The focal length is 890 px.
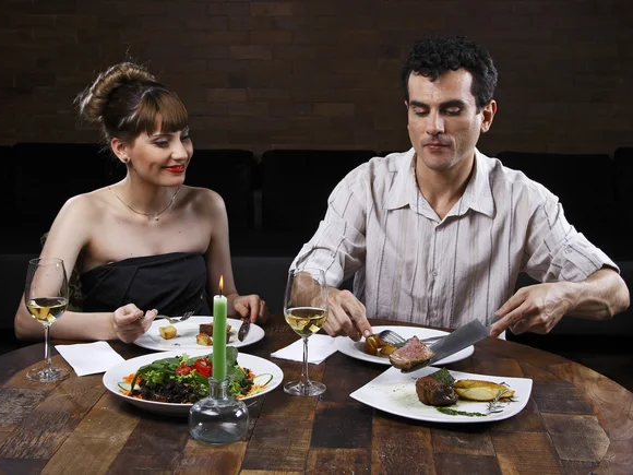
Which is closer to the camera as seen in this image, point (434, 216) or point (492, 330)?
point (492, 330)

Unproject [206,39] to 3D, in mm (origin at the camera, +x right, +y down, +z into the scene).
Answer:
(-641, -1155, 5217)

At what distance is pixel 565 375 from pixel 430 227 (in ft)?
2.58

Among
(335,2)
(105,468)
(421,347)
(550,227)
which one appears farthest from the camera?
(335,2)

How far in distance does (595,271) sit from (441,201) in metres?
0.47

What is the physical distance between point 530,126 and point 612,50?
2.06 feet

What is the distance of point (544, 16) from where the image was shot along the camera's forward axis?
16.9 feet

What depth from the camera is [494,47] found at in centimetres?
517

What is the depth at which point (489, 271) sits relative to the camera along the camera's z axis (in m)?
2.44

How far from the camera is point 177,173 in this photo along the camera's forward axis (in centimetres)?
247

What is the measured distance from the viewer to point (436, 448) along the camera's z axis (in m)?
1.38

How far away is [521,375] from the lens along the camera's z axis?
1727mm

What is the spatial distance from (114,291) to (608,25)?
3734mm

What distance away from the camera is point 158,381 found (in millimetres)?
1518

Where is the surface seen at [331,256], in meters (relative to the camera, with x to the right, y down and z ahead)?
(0.04, 0.05, 2.42)

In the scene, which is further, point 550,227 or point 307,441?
point 550,227

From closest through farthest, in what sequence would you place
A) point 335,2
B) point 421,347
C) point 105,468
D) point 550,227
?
1. point 105,468
2. point 421,347
3. point 550,227
4. point 335,2

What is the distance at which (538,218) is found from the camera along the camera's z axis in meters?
2.43

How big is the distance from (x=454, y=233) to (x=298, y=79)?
3.01 meters

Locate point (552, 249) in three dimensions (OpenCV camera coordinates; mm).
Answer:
(631, 32, 2384)

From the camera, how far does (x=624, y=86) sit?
522 centimetres

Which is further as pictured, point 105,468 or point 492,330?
point 492,330

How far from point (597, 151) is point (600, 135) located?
0.09 meters
